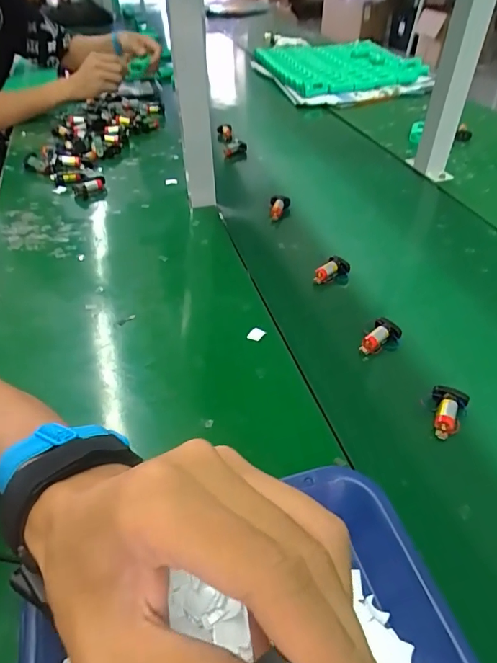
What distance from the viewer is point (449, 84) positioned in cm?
70.0

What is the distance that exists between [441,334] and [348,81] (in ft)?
3.14

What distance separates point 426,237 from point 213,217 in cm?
33.0

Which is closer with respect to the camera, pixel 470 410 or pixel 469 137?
pixel 470 410

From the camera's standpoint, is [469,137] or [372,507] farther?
[469,137]

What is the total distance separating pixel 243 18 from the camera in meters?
2.40

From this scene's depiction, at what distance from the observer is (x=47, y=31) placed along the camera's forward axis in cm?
116.0

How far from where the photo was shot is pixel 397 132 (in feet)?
3.21

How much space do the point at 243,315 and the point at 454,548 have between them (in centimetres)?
36.2

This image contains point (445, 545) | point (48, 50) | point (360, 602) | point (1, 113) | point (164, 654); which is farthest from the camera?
point (48, 50)

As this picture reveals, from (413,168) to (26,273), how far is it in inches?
27.43

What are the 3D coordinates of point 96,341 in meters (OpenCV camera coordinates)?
(-0.168, 0.012, 0.481)

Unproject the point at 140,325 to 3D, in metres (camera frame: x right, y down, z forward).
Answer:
(-0.128, -0.007, 0.514)

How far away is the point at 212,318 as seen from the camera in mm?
534

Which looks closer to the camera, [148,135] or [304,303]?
[304,303]

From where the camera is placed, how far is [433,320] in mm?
547

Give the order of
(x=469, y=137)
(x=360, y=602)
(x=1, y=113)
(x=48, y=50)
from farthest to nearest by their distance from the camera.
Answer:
(x=48, y=50) > (x=1, y=113) > (x=469, y=137) > (x=360, y=602)

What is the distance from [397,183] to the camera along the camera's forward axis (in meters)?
0.79

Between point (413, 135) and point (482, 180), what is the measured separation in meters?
0.19

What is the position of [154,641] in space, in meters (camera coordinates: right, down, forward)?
(-0.028, 0.092, 0.129)

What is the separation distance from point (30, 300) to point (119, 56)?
773mm

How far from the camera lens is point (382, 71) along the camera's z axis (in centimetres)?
126.8

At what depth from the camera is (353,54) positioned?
1383 mm
